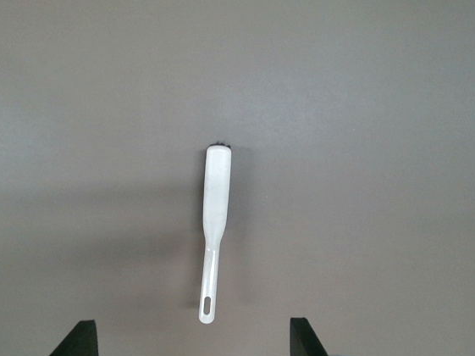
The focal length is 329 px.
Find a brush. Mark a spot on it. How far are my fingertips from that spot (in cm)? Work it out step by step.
Where the fingertips would meet: pixel (193, 324), depth: about 16.4 cm
Brush: pixel (215, 223), depth: about 51.6 cm
Ahead = object depth - fingertip depth = 51.6 - 16.4 = 35.2 cm
Right of the fingertips: about 1.1 cm
Down from the fingertips: about -3.1 cm
Straight-line distance = sqrt(ahead^2 + right^2 + down^2) = sqrt(35.2^2 + 1.1^2 + (-3.1)^2) = 35.4 cm
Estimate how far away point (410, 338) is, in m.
0.596
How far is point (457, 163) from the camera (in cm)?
53.8
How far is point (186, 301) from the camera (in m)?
0.595
